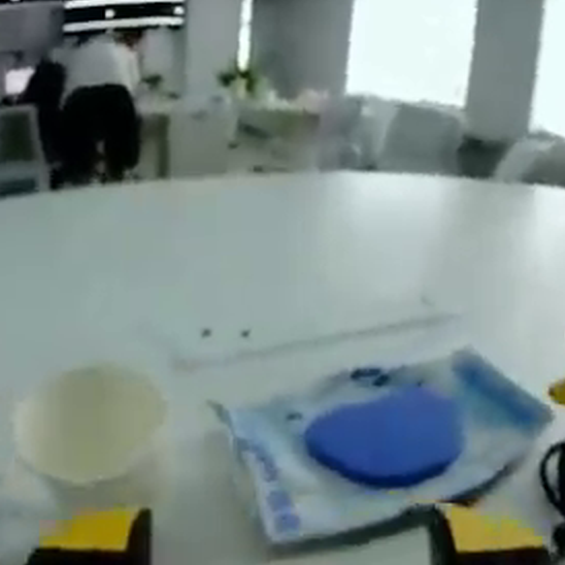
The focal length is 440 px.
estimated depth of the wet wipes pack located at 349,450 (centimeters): 25.2
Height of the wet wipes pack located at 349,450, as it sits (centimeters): 2.0
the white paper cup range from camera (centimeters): 16.8
